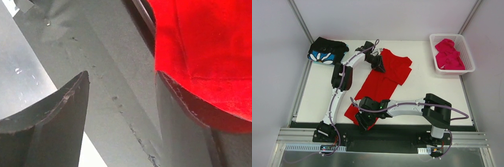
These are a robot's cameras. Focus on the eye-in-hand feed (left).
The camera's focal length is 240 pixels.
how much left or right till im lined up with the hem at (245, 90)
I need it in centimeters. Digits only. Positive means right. +7.1
